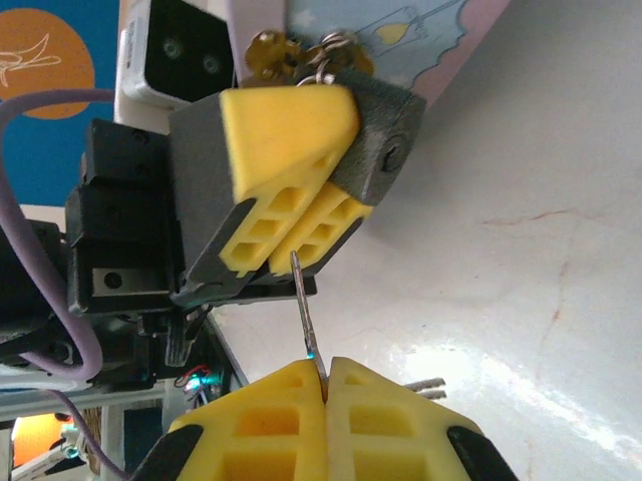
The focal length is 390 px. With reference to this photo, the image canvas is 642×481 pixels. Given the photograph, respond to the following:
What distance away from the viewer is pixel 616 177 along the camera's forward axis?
0.117 meters

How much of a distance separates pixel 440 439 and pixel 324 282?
209 mm

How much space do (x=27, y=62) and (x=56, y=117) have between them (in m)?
0.086

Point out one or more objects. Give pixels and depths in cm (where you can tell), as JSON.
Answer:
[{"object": "key", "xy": [304, 317]}, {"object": "padlock", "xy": [268, 51], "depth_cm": 13.1}]

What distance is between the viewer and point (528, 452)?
13.8 cm

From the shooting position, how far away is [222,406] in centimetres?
7.0

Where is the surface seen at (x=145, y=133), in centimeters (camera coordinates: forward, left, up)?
(14.8, 6.5, 4.0)

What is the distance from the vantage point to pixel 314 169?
4.23 inches

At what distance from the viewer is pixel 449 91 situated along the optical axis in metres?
0.177

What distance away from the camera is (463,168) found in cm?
16.8

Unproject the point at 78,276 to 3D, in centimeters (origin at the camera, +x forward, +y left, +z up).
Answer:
(12.6, 7.7, -1.2)

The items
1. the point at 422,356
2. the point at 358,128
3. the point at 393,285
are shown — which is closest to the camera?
the point at 358,128

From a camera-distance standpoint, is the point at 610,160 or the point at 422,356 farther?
the point at 422,356

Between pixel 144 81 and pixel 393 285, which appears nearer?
pixel 144 81

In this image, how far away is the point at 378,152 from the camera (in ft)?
0.338

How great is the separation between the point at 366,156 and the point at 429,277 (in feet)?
0.314

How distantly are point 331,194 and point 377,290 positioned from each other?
11.0cm

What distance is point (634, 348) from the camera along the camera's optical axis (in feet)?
0.366
